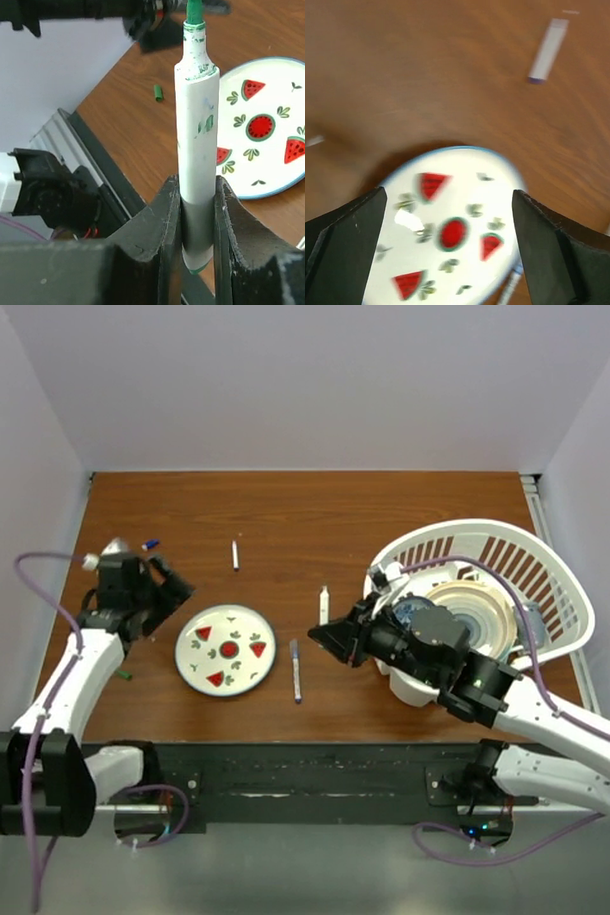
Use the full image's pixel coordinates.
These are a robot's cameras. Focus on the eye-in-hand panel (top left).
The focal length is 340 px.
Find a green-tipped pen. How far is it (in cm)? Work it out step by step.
Position in the image: (196, 130)
Edge pixels: (177, 131), (217, 131)
Size in the image = 217 − 177 = 40 px
Real size ≈ 1.2 cm
Distance from the camera = focal length × real size ÷ size in the image = 340 × 1.2 ÷ 40 = 10.2 cm
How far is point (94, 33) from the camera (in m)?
0.69
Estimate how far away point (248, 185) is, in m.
0.42
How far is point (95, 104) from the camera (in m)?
0.68
